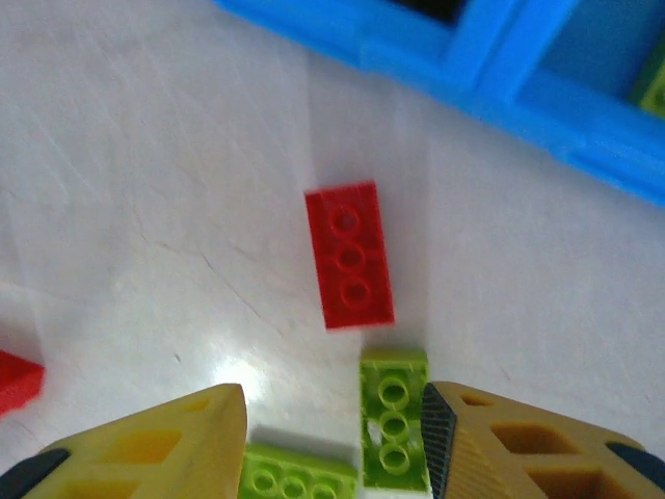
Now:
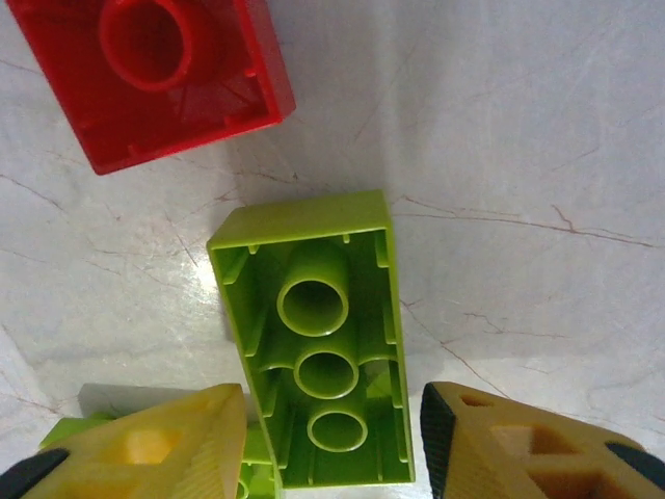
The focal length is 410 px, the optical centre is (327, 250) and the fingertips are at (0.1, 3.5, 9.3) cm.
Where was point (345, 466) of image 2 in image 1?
[395, 481]
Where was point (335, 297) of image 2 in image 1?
[402, 393]
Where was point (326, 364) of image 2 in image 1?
[393, 425]
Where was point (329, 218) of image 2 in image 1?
[404, 360]
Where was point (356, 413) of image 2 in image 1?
[405, 450]
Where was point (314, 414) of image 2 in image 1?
[385, 448]
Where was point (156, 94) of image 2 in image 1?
[353, 309]
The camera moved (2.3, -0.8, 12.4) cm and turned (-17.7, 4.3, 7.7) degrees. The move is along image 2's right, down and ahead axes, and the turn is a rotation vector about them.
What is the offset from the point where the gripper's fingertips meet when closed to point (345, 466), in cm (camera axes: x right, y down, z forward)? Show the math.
Same point in image 1: (395, 481)
Lens distortion: small
Corrected for the turn = (395, 481) rotated by (17.7, -4.3, -7.7) degrees = (377, 326)
Parallax in y = 326 - 466 = -140 px
Pixels from centre = 326 - 250 = 76 px
Depth = (focal length * move down - pixels from centre * move ahead) / parallax = (410 * (-0.8) - 76 * 12.4) / (-140) = (-328 - 942.4) / (-140) = -1270.4 / (-140) = 9.1 cm
Right of the camera = (x - centre x) * depth / focal length = (345 - 327) * 9.1 / 410 = 0.4 cm
Down from the camera = (y - centre y) * depth / focal length = (466 - 250) * 9.1 / 410 = 4.8 cm
From the fingertips = (right, down, depth) - fingertips = (0.4, 4.8, 9.1) - (0.1, 3.5, 9.3) = (0.3, 1.3, -0.2) cm
Between the fingers? maybe
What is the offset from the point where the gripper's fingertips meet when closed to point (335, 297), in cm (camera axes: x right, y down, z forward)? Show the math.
Same point in image 1: (402, 393)
Lens distortion: small
Corrected for the turn = (402, 393) rotated by (17.7, -4.3, -7.7) degrees = (376, 252)
Parallax in y = 252 - 297 = -45 px
Pixels from centre = 252 - 250 = 2 px
Depth = (focal length * move down - pixels from centre * move ahead) / parallax = (410 * (-0.8) - 2 * 12.4) / (-45) = (-328 - 24.8) / (-45) = -352.8 / (-45) = 7.8 cm
Right of the camera = (x - centre x) * depth / focal length = (335 - 327) * 7.8 / 410 = 0.2 cm
Down from the camera = (y - centre y) * depth / focal length = (297 - 250) * 7.8 / 410 = 0.9 cm
From the fingertips = (right, down, depth) - fingertips = (0.2, 0.9, 7.8) - (0.1, 3.5, 9.3) = (0.1, -2.6, -1.5) cm
Between the fingers? no
